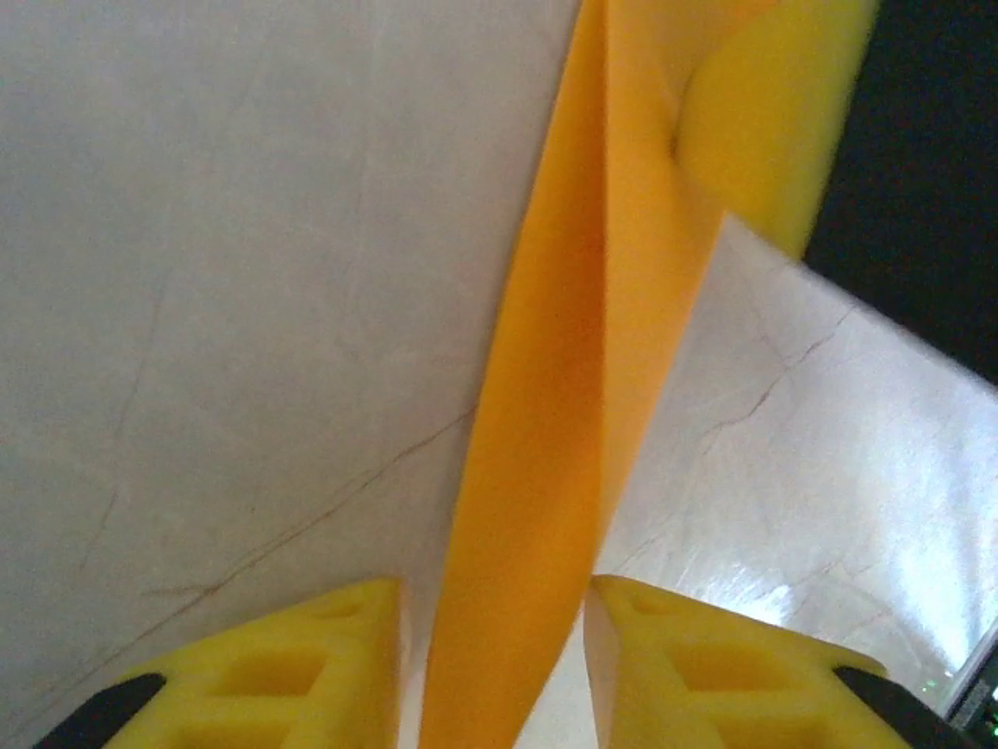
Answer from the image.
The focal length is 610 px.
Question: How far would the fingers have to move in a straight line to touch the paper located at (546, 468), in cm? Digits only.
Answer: 2.5

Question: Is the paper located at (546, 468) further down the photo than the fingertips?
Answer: no

